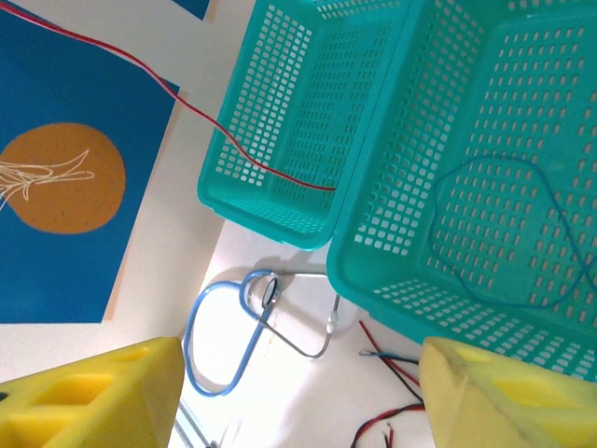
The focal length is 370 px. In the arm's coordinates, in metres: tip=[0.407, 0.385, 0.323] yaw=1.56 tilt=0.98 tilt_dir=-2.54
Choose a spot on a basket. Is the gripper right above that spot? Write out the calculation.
Basket: pixel (471, 182)
Spot straight below the gripper: (516, 339)
Gap right in the image ≈ -0.029 m
Gap up in the image ≈ 0.151 m
Image right, in the arm's axes = (cos(yaw), sin(yaw)) = (cos(1.56), sin(1.56)) = (0.011, 1.000)
Image up, in the arm's axes = (-sin(yaw), cos(yaw)) = (-1.000, 0.011)
Move = gap right × image right + gap up × image up = -0.029 × (0.011, 1.000) + 0.151 × (-1.000, 0.011) = (-0.151, -0.027) m
Goal = tip + move = (0.407, 0.385) + (-0.151, -0.027) = (0.256, 0.358) m
Length of the move = √((-0.151)² + (-0.027)²) = 0.153 m
Lined up (within 0.02 m)? 0.153 ≥ 0.02, so no
